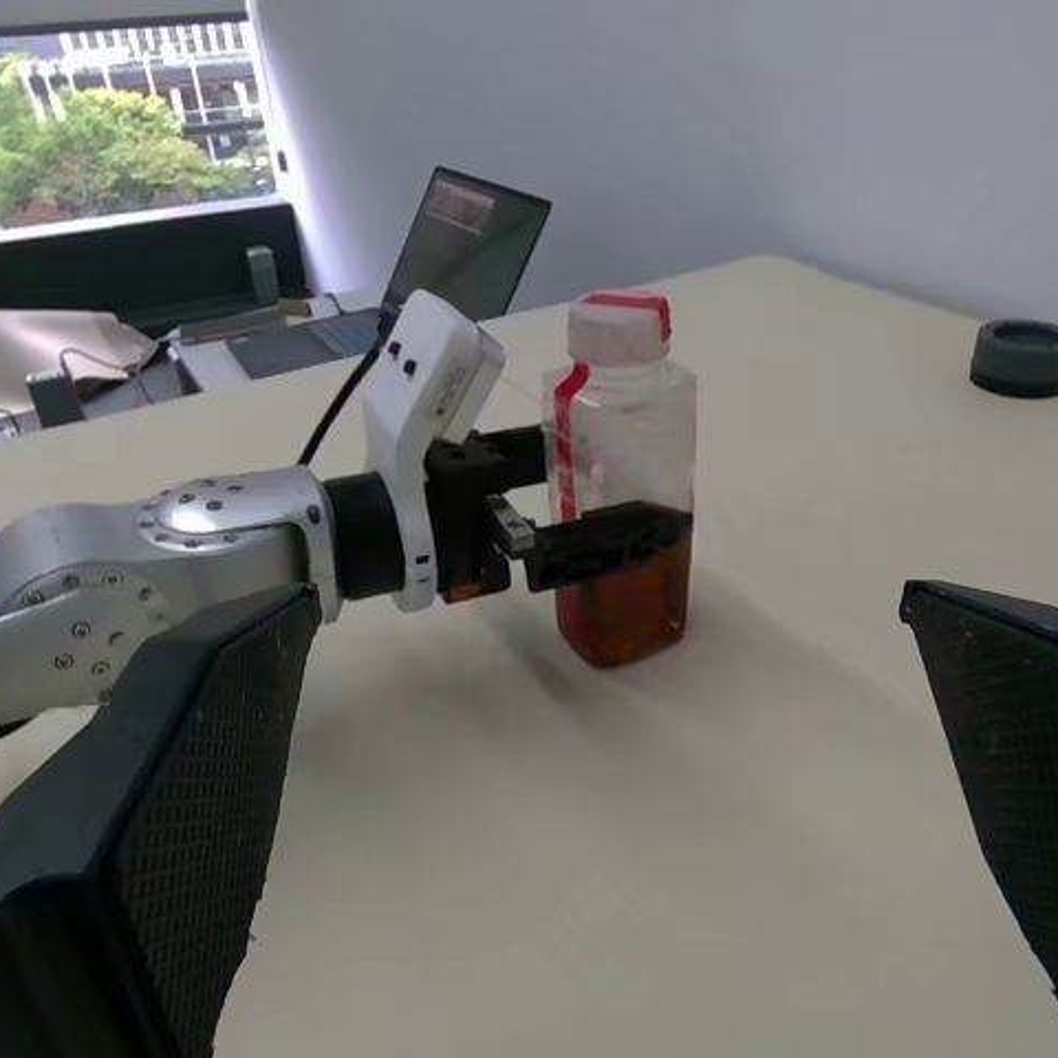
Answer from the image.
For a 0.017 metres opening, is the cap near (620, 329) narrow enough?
Nope

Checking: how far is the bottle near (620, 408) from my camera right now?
0.328 metres

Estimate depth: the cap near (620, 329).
0.315 metres

